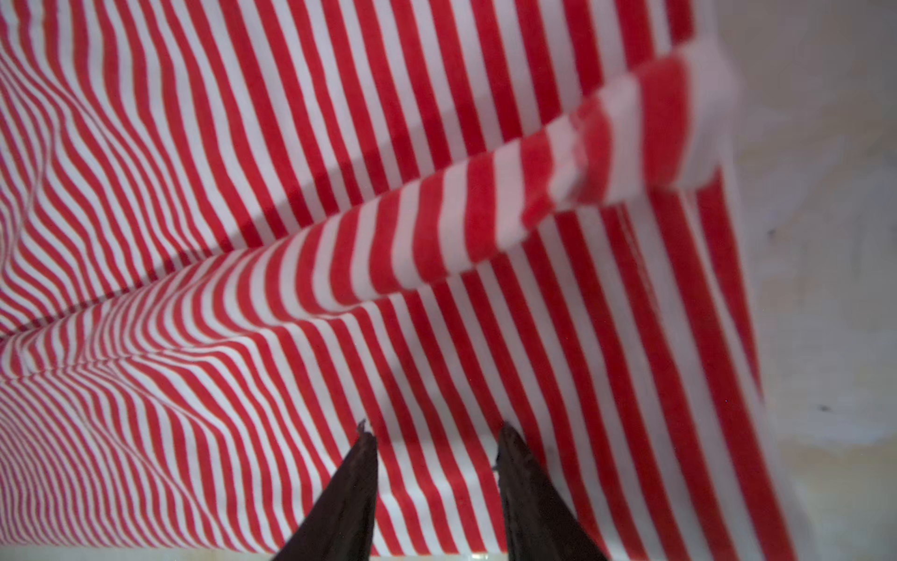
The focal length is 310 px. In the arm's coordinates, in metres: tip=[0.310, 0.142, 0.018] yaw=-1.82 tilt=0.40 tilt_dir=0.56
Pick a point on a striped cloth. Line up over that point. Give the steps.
Striped cloth: pixel (341, 213)
Going straight down, the gripper lands at: (440, 432)
Error right in the picture: about -0.030 m
Error up in the picture: about 0.065 m
Picture right, in the arm's axes = (cos(yaw), sin(yaw)) = (cos(-1.82), sin(-1.82)) = (-0.247, -0.969)
Picture up, in the arm's axes = (-sin(yaw), cos(yaw)) = (0.969, -0.247)
Move = error right * picture right + error up * picture up = -0.030 * (-0.247, -0.969) + 0.065 * (0.969, -0.247) = (0.070, 0.013) m
New position = tip + move = (0.310, 0.142) + (0.070, 0.013) = (0.380, 0.155) m
Length of the move = sqrt(0.070^2 + 0.013^2) = 0.071 m
Already lined up (within 0.02 m)? 0.071 >= 0.02, so no
